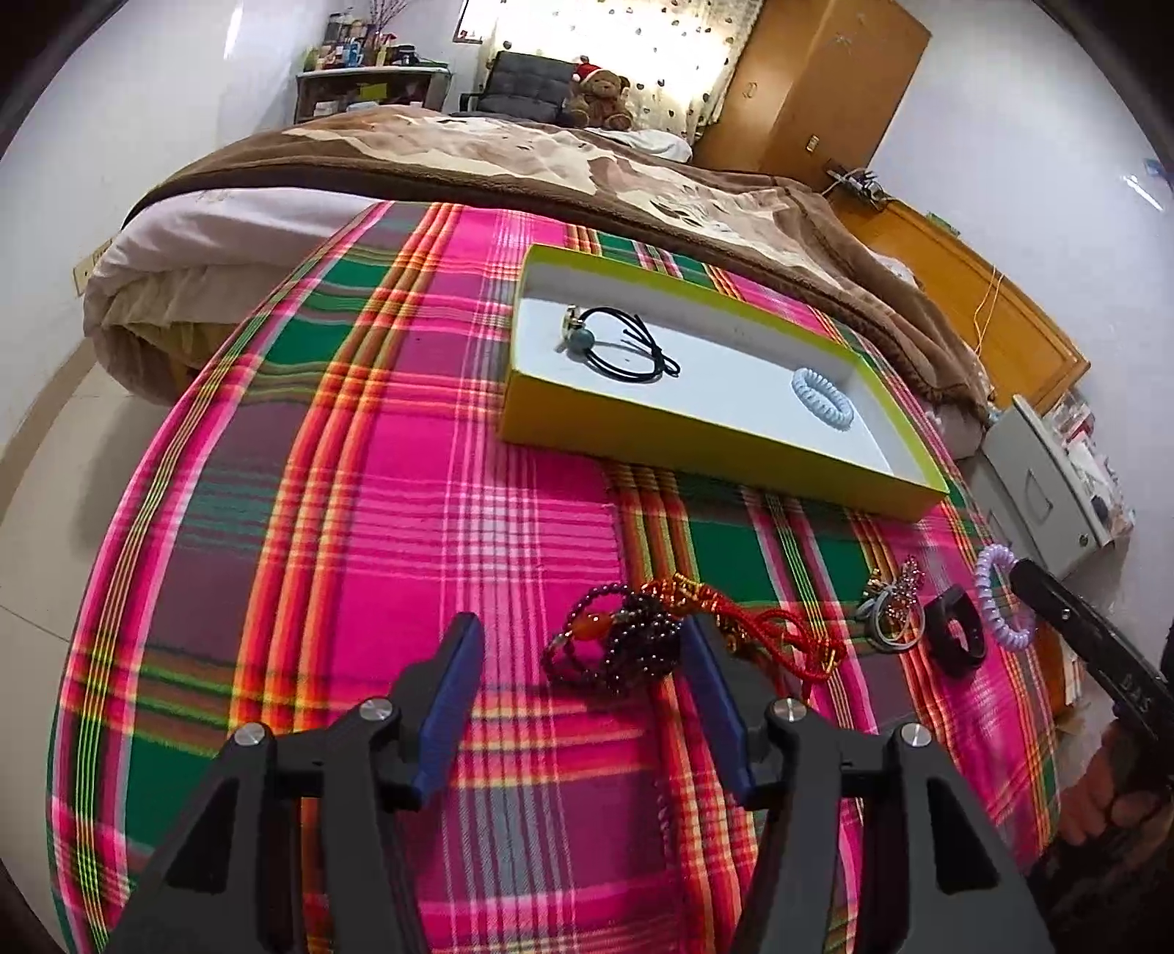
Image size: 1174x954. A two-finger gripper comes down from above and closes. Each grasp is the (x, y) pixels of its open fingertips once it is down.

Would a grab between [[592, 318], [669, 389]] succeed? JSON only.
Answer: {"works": true}

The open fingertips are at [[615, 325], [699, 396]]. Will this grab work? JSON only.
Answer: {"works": false, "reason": "slips"}

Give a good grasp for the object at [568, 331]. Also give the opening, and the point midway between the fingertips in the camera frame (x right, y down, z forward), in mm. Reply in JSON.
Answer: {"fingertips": [[536, 335], [677, 351]], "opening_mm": 88, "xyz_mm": [18, -91, 240]}

